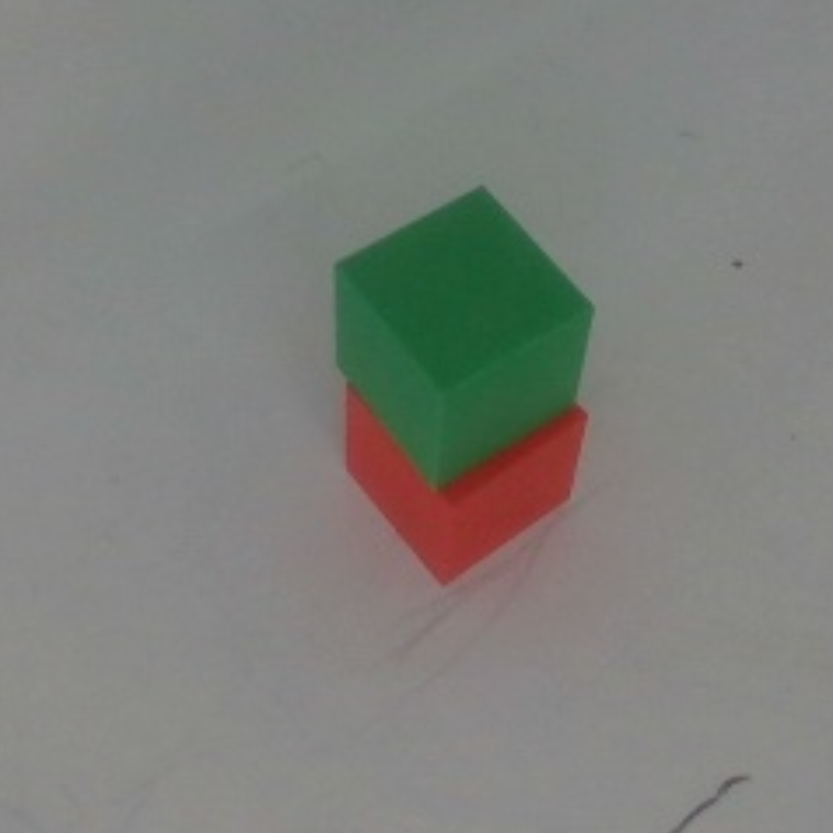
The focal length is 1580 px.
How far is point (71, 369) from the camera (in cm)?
53.2
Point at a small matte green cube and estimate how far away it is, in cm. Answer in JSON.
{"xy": [467, 320], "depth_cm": 40.5}
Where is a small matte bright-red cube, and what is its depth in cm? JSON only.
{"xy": [467, 491], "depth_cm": 43.8}
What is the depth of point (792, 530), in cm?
48.8
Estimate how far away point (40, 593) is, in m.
0.48
